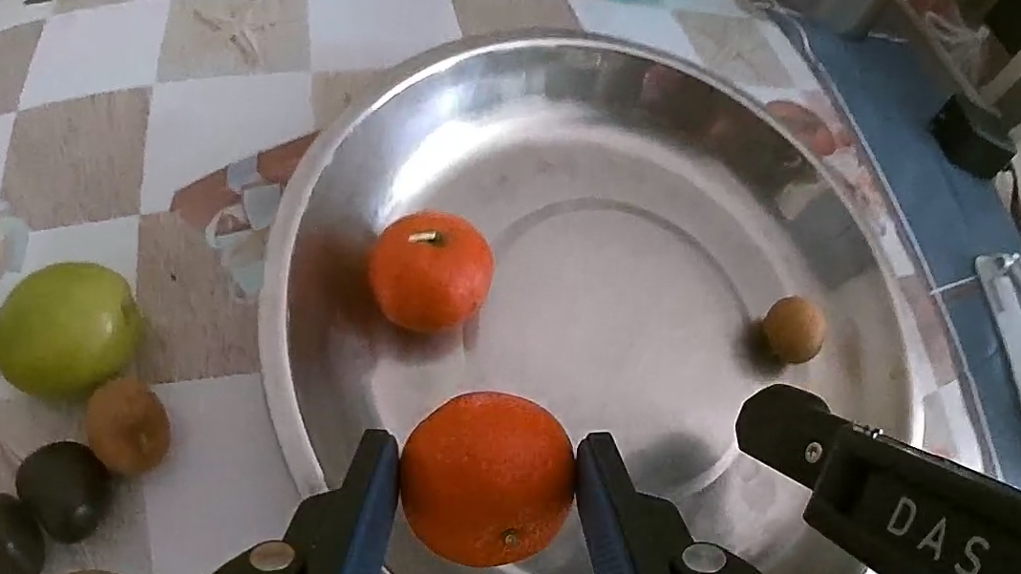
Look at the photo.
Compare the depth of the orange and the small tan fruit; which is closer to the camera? the orange
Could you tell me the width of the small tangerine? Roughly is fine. 36 mm
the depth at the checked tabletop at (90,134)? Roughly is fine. 182 mm
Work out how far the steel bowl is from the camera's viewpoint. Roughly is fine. 165 mm
